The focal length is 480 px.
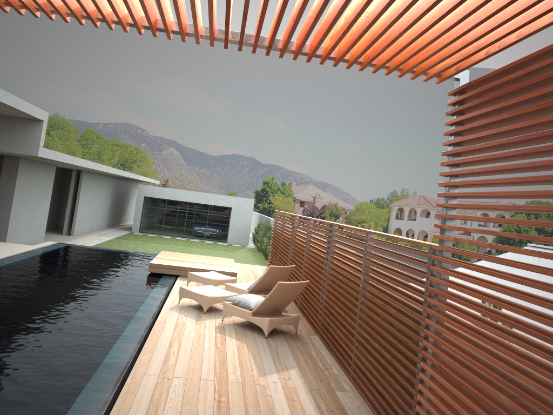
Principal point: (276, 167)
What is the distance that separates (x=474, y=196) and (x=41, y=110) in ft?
37.2

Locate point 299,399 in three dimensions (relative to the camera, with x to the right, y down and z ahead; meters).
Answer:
(0.24, 2.32, 4.78)

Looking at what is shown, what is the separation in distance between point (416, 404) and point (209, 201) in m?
24.8

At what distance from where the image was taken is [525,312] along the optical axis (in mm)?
2682

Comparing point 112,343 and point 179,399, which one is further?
point 112,343

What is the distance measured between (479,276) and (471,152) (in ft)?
39.4

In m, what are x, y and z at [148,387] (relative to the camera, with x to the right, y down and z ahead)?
(-1.23, 2.12, 4.59)

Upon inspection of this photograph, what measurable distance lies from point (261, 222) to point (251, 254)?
3.75 meters

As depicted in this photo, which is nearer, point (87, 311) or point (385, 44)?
point (385, 44)

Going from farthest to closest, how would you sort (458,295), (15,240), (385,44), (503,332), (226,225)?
(226,225)
(15,240)
(458,295)
(385,44)
(503,332)

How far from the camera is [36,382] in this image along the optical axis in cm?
440

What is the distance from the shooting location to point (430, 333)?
3744 millimetres

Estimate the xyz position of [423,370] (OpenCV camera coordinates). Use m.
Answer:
(1.20, 1.66, 3.90)

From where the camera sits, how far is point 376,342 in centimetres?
494

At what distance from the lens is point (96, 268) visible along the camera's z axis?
419 inches

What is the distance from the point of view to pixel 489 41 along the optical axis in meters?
3.03

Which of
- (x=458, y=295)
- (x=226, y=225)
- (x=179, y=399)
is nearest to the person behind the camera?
(x=458, y=295)

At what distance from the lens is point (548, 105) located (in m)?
2.73

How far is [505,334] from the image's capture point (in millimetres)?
2832

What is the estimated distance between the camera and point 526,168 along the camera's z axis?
9.54 feet

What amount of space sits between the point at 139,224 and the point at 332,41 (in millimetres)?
25838

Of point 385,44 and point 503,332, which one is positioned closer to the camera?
point 503,332

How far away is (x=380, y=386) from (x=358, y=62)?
3.10 metres
